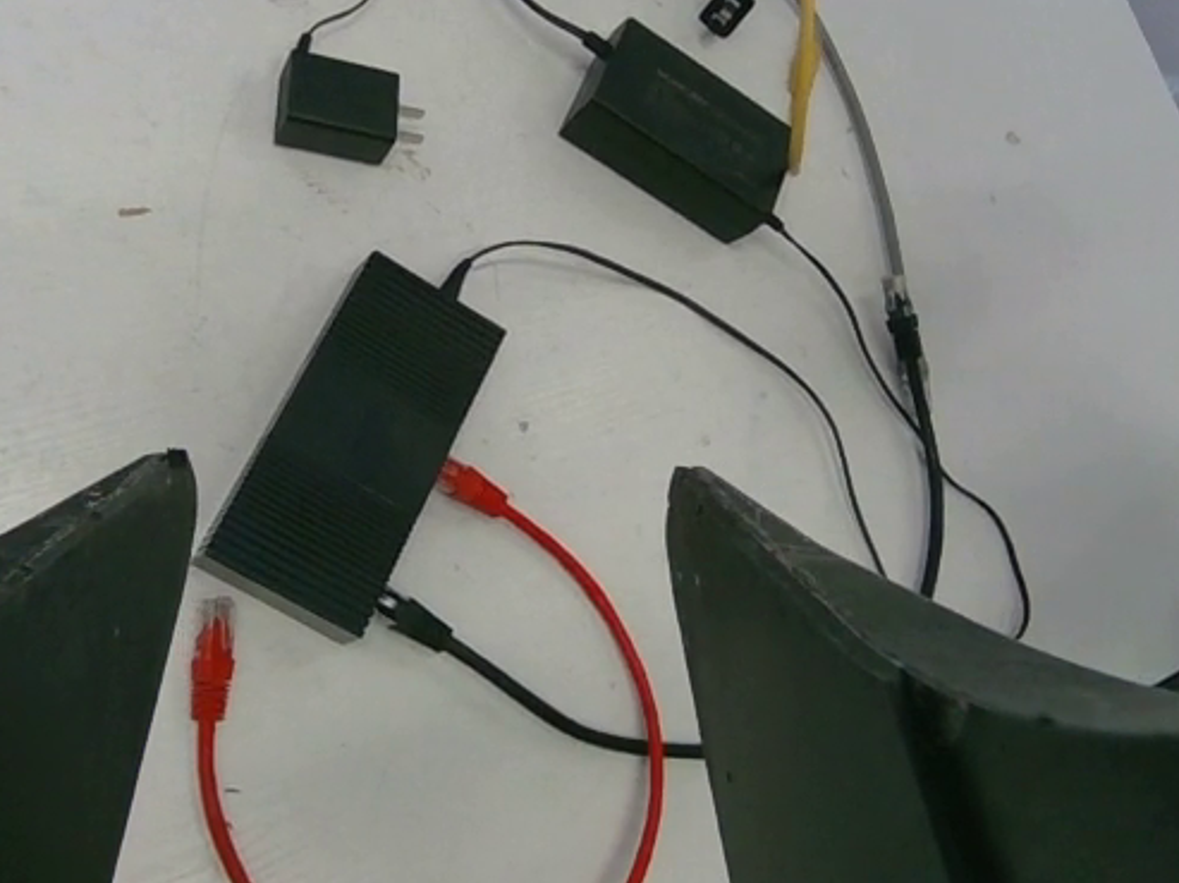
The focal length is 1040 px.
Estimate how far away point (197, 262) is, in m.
0.419
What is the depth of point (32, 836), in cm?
9.7
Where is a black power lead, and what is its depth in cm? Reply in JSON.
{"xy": [412, 620], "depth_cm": 39.5}
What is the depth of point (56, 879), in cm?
10.3
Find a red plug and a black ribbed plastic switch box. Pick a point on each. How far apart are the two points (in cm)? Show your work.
Red plug: pixel (462, 482), depth ≈ 41.8 cm
Black ribbed plastic switch box: pixel (328, 496), depth ≈ 38.6 cm
Offset in the image plane ≈ 5.0 cm
Depth offset = 41.8 - 38.6 = 3.2 cm
Distance = sqrt(offset in the image plane^2 + depth offset^2) = sqrt(5.0^2 + 3.2^2) = 5.9 cm
